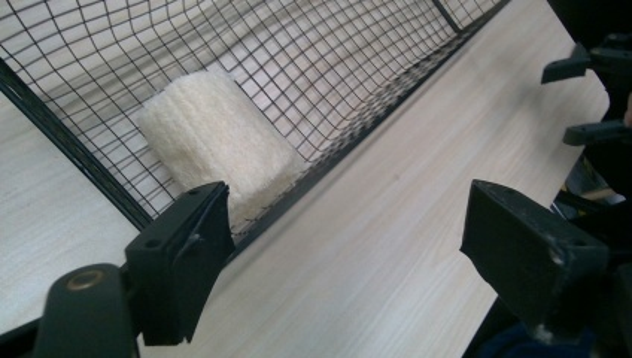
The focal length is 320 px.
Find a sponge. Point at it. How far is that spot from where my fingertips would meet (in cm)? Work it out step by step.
Where the fingertips would meet: at (343, 200), depth ≈ 11.4 cm
Sponge: at (216, 142), depth ≈ 16.5 cm
Forward = object depth - fingertip depth = 16.5 - 11.4 = 5.1 cm
Right of the fingertips ≈ -6.0 cm
Down from the fingertips ≈ -2.6 cm
Straight-line distance = √(forward² + right² + down²) = √(5.1² + (-6.0)² + (-2.6)²) = 8.3 cm
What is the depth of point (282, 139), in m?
0.185
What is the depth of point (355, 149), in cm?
27.3
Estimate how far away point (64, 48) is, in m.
0.200
